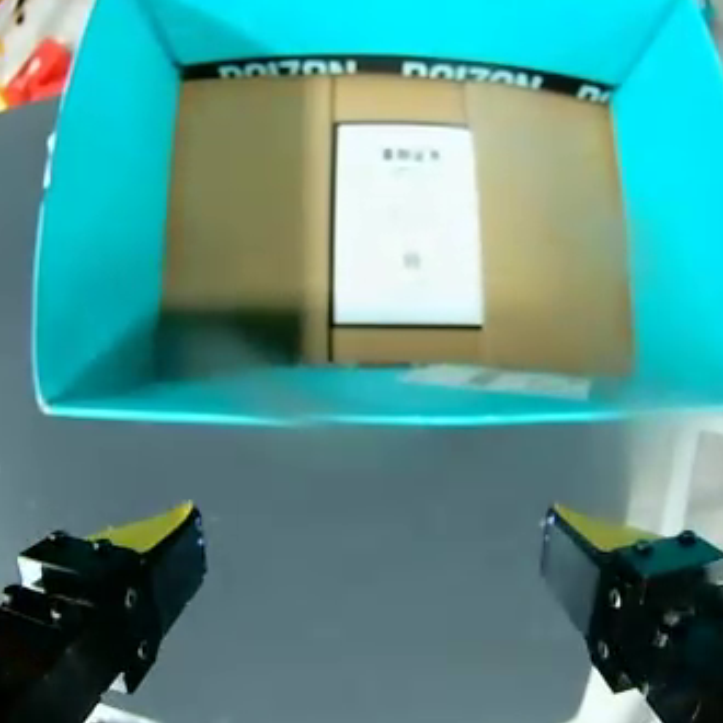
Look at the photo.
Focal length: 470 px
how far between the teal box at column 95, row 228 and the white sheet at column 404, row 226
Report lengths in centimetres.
22.1 cm
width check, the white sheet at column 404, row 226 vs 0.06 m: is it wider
yes
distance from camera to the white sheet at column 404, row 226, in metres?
0.345 m
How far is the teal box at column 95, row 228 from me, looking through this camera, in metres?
0.240 m
